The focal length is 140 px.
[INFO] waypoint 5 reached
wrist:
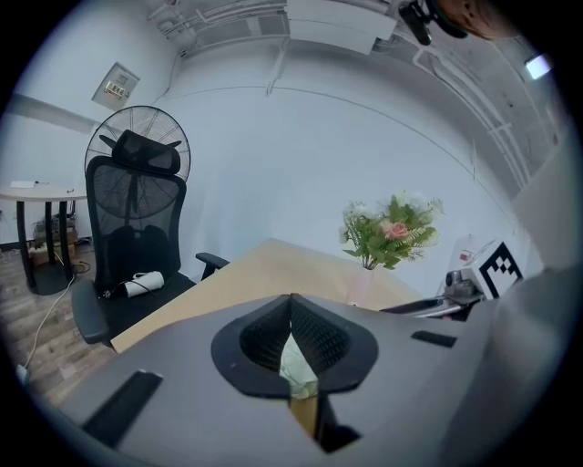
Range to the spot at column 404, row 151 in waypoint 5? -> 0.917 meters
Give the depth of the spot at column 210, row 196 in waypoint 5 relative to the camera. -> 1.083 meters
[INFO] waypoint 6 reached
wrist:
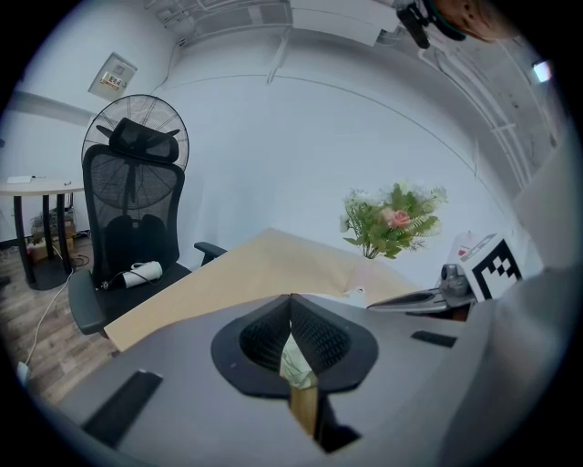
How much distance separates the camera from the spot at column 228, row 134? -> 0.982 meters
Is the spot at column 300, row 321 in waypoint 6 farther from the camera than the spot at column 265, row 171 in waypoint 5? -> Nope
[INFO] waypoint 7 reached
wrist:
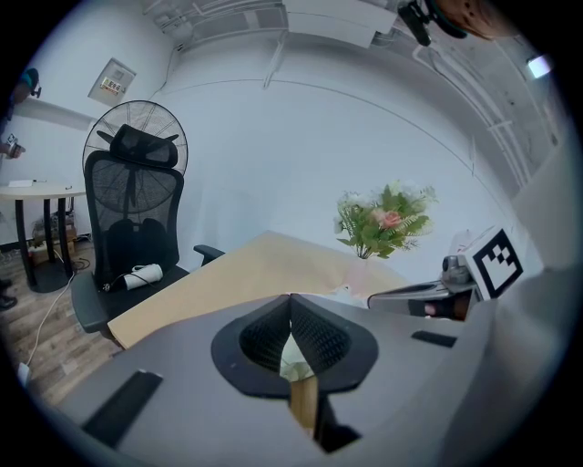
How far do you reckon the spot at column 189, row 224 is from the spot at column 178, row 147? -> 0.683 meters
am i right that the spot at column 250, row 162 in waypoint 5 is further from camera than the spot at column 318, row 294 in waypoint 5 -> Yep
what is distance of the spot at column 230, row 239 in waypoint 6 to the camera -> 1.098 meters
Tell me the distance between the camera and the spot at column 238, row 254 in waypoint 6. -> 0.423 meters
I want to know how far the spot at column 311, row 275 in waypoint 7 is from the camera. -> 0.459 meters
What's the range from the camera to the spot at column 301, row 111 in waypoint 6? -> 0.915 meters
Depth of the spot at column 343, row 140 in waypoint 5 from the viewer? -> 0.958 meters
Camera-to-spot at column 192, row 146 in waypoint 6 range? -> 1.015 meters
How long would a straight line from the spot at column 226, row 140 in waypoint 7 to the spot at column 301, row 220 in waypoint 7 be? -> 0.955 meters
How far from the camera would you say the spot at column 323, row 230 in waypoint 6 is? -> 1.027 meters
